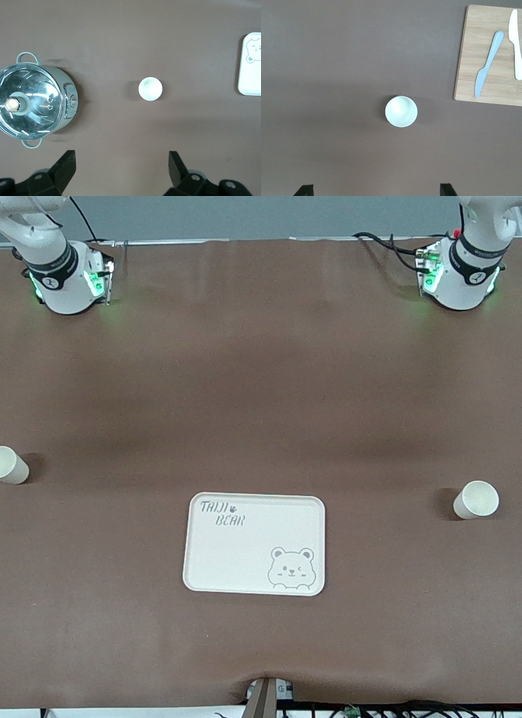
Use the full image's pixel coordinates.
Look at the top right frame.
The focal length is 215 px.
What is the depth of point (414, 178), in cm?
63.4
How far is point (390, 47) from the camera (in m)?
0.56
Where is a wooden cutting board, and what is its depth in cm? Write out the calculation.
Pixel: (511, 58)
Edge pixels: (509, 105), (517, 9)
Apparent span = √((517 − 509)² + (105 − 9)²) = 96 px
Physical span ≈ 23.9 cm
Depth = focal length × physical span / apparent span = 215 × 23.9 / 96 = 53.5 cm
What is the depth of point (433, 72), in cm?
56.8
